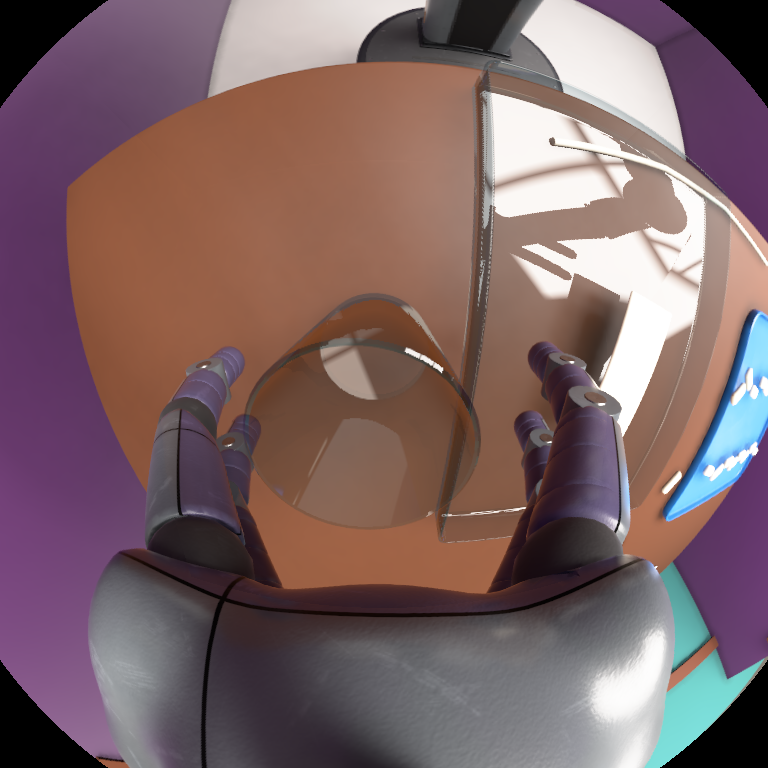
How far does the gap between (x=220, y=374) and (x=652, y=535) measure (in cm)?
92.9

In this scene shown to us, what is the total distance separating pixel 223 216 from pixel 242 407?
7.31 inches

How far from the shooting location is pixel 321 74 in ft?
0.430

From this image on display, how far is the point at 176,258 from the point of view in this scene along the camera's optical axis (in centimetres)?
20.0

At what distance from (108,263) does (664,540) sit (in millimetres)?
1345

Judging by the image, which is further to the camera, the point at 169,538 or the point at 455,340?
the point at 455,340

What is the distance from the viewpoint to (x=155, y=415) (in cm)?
27.8

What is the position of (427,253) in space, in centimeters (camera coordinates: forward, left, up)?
(20.4, -3.4, 10.1)

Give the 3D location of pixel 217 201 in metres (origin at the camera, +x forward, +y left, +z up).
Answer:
(0.181, 0.143, 0.157)

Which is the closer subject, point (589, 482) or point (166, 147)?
point (589, 482)

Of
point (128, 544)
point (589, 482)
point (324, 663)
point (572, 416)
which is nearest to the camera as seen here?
point (324, 663)

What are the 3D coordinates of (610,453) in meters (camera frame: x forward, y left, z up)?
(0.052, -0.055, -0.017)

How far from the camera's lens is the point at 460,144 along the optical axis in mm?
162

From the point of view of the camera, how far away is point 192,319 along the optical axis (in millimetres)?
227

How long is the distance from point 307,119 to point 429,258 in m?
0.159

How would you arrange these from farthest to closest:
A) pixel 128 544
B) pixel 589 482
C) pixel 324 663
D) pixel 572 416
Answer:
1. pixel 128 544
2. pixel 572 416
3. pixel 589 482
4. pixel 324 663

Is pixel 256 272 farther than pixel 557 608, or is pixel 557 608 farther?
pixel 256 272

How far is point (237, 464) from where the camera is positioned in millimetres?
121

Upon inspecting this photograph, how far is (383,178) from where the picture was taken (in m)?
0.178

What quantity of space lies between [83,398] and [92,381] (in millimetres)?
49

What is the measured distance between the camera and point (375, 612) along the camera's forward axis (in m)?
0.025

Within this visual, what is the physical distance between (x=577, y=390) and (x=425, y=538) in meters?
0.346

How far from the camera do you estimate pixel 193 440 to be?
6.3cm
